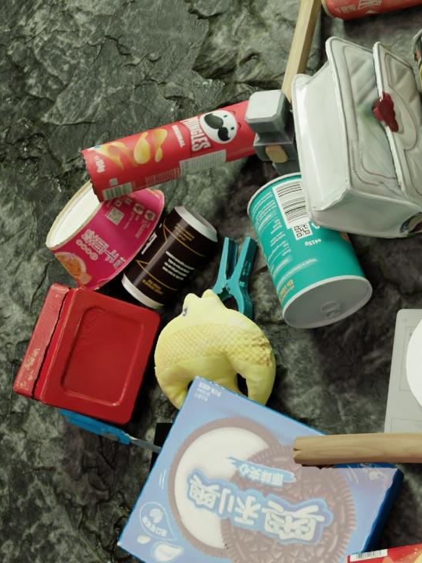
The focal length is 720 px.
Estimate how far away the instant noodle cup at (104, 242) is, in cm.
98.2
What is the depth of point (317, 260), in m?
0.754
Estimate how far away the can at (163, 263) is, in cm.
94.0
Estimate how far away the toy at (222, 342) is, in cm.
85.1
